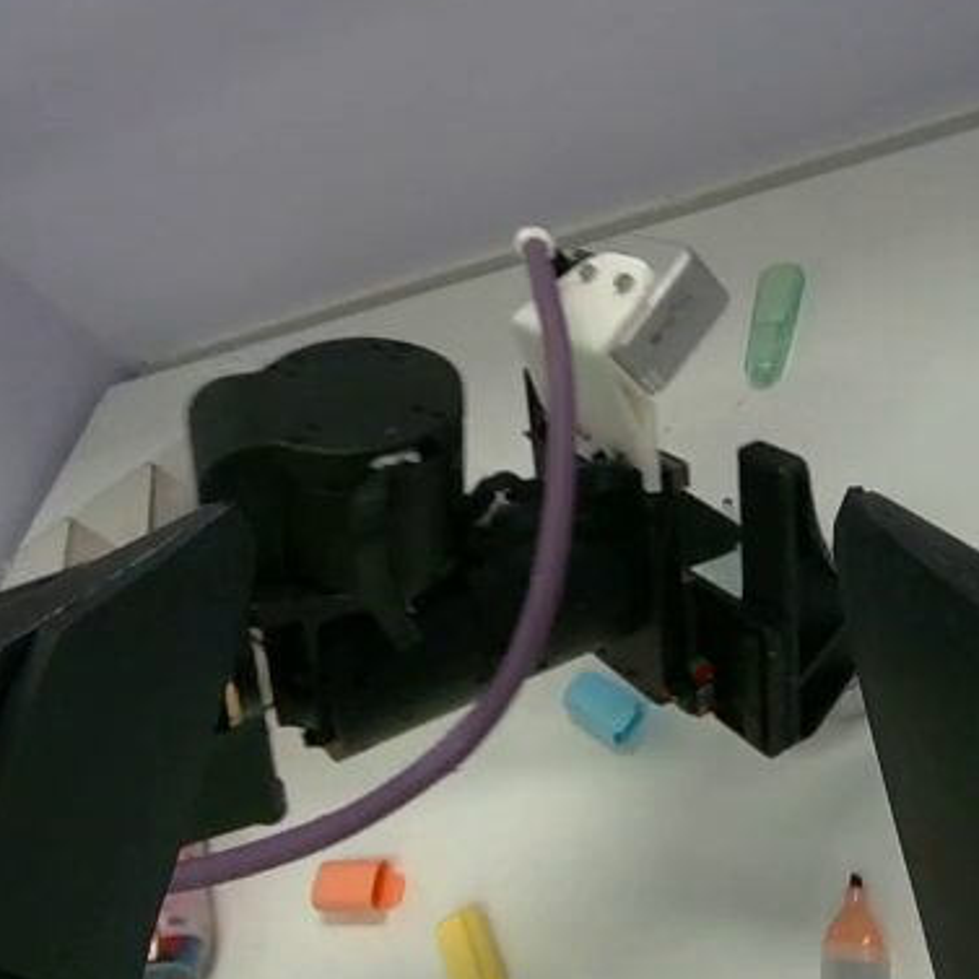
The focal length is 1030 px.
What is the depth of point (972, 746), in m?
0.099
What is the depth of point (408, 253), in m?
0.869
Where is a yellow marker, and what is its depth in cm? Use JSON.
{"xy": [458, 928], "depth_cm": 45.0}
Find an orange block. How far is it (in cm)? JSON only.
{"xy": [367, 886], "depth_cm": 48.4}
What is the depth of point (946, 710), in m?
0.106
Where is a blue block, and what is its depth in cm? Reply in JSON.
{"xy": [603, 705], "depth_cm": 48.5}
